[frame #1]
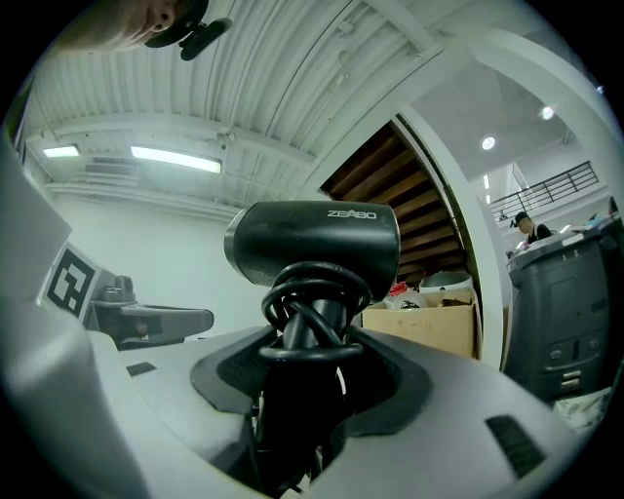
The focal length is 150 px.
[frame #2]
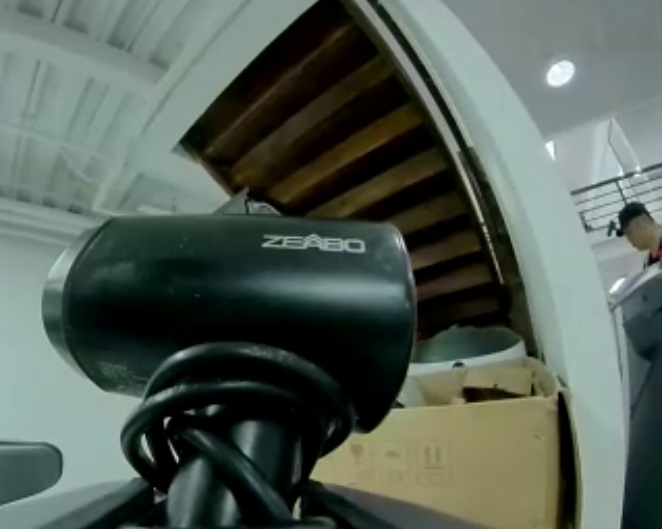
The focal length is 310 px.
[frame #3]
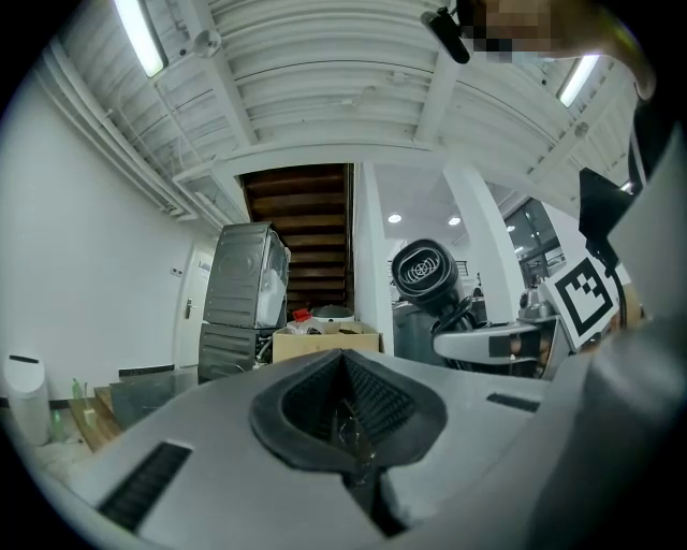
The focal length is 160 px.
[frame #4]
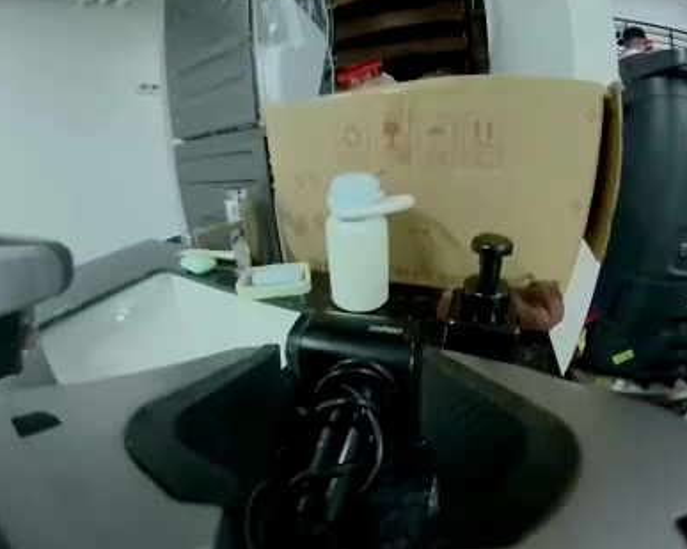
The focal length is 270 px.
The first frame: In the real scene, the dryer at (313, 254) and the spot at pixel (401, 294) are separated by 0.94 metres, point to point.
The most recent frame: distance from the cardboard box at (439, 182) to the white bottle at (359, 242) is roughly 0.14 metres
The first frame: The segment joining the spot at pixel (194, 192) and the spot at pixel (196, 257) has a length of 1.12 metres.
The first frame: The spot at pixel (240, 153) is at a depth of 1.55 metres.
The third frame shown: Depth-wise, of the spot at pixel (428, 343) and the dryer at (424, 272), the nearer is the dryer at (424, 272).
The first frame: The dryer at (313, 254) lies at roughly 0.09 metres from the camera.
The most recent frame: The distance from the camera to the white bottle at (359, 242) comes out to 0.33 metres.
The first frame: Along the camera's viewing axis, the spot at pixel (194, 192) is 2.02 metres out.
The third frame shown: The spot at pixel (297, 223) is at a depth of 1.97 metres.
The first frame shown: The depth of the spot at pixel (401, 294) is 0.81 metres.
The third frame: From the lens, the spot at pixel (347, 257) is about 2.26 metres away.
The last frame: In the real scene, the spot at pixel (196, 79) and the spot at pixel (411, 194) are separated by 0.90 metres, point to point.
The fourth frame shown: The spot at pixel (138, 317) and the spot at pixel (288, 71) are 0.78 metres apart.
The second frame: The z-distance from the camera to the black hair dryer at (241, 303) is 0.08 metres.
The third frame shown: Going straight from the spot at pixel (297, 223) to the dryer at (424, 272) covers 2.03 metres.
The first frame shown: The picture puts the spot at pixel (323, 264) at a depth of 0.08 metres.
